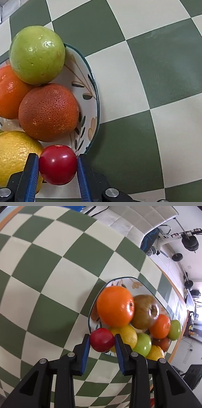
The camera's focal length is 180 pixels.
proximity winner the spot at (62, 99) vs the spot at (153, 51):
The spot at (62, 99).
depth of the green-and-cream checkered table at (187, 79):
6.1 inches.
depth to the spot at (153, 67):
6.6 inches.
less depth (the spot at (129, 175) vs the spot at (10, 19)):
The spot at (129, 175).
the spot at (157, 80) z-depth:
6.5 inches.
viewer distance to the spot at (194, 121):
5.8 inches.
